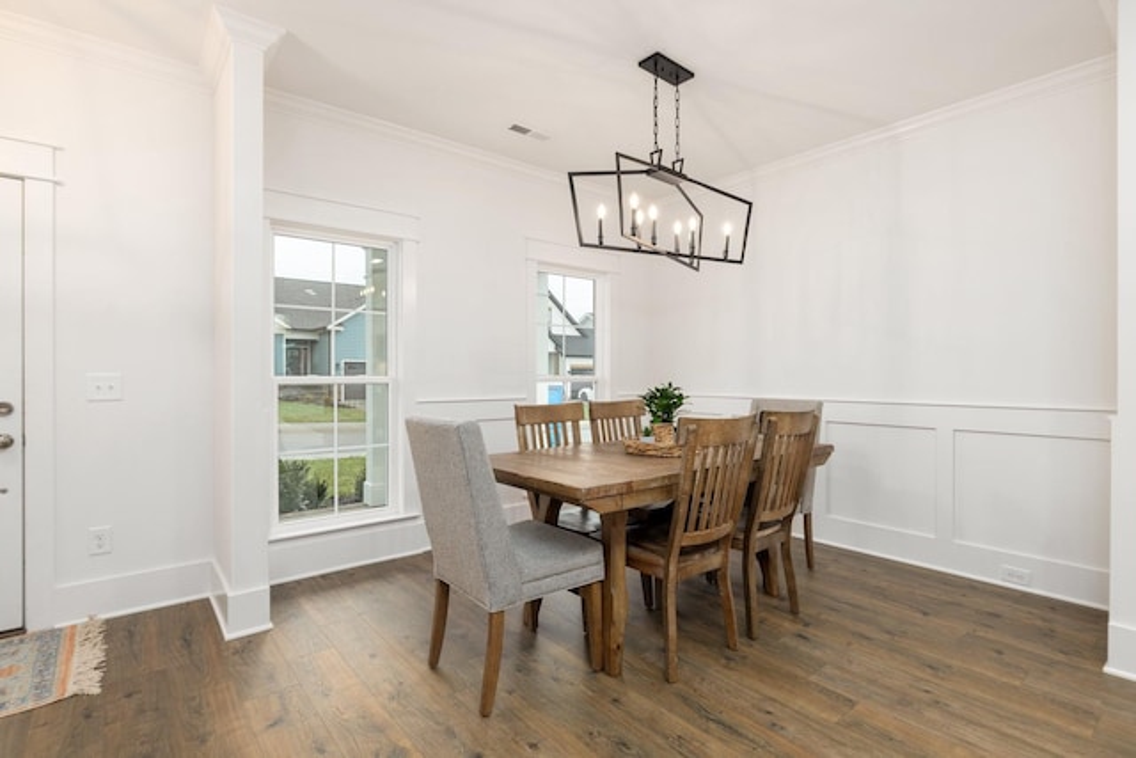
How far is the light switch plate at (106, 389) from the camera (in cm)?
280.5
